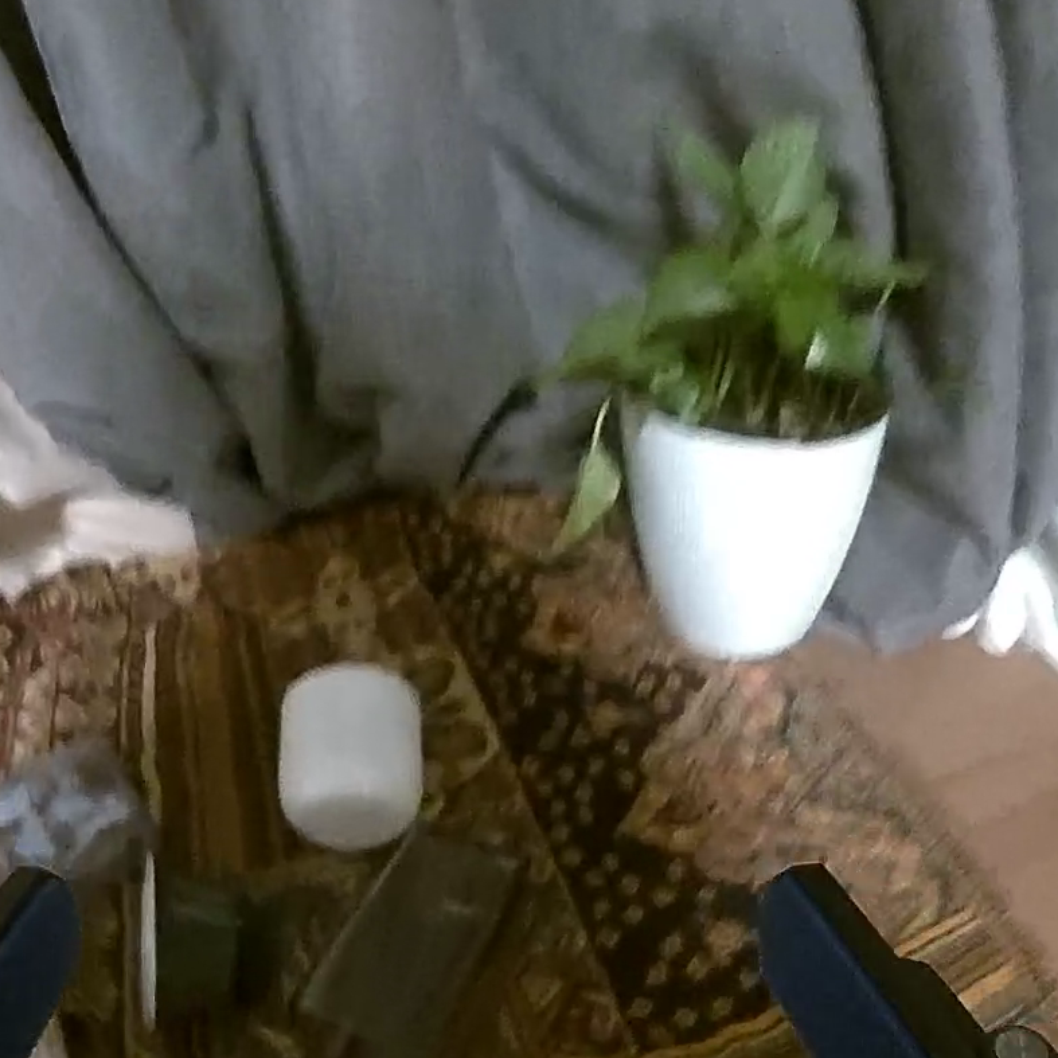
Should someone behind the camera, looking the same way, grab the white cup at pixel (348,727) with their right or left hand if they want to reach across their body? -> right
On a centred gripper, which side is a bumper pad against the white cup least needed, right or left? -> right
